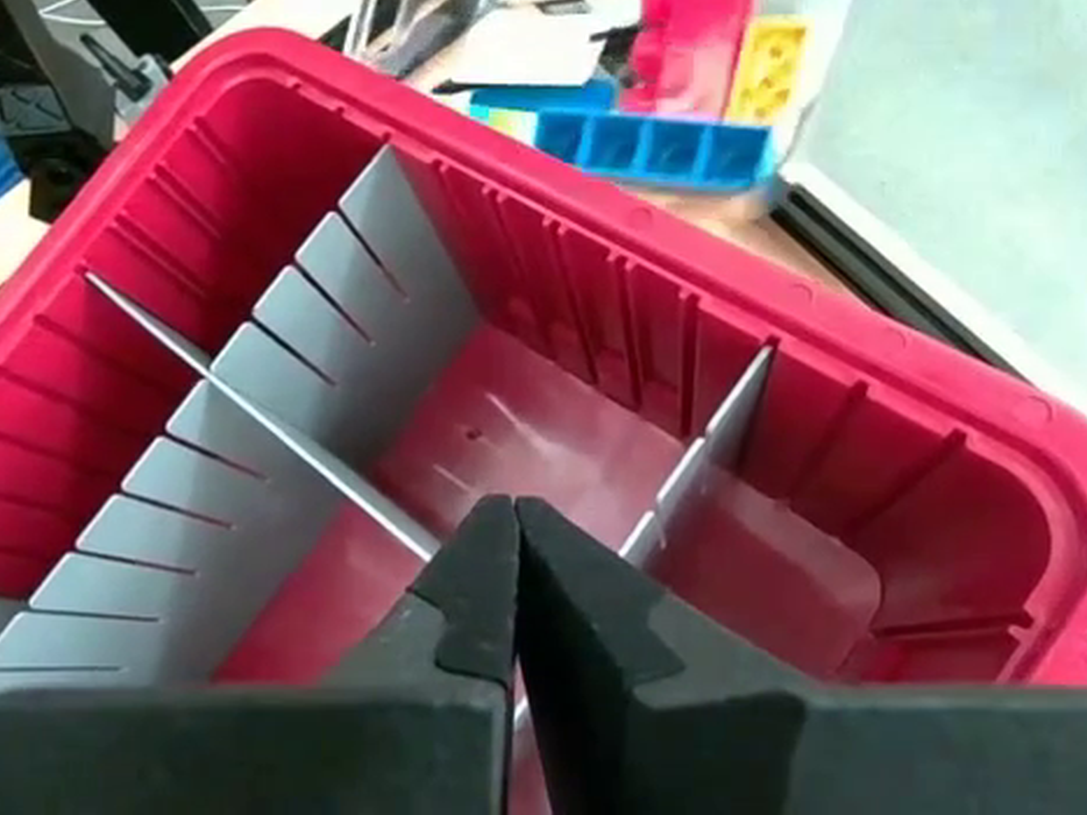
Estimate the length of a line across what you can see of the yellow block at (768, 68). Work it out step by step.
Real size ≈ 3.8 cm
Edge pixels: (737, 61), (794, 75)
Size in the image = √((794 − 737)² + (75 − 61)²) = 59 px
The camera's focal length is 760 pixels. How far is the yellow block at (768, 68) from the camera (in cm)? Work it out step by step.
Depth = focal length × real size / size in the image = 760 × 3.8 / 59 = 48.9 cm
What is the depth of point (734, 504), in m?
0.424
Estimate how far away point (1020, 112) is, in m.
1.268
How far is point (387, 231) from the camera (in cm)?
38.0
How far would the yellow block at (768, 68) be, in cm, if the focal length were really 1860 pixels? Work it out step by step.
Depth = focal length × real size / size in the image = 1860 × 3.8 / 59 = 119.8 cm
